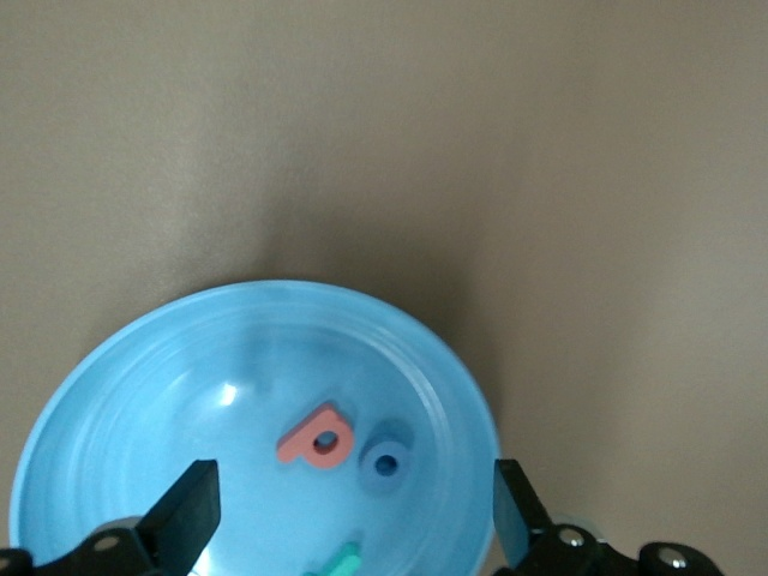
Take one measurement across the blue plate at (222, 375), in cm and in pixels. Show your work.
Actual size ≈ 18.4 cm
Edges: (34, 428), (493, 428)
Size in pixels = 493 - 34 = 459 px
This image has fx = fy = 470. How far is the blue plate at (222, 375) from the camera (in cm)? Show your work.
Depth = focal length * actual size / size in pixels = 470 * 18.4 / 459 = 18.8 cm
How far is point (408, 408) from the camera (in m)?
0.22
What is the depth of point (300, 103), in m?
0.20
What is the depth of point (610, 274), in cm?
24.3
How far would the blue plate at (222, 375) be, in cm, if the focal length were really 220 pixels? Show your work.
Depth = focal length * actual size / size in pixels = 220 * 18.4 / 459 = 8.8 cm
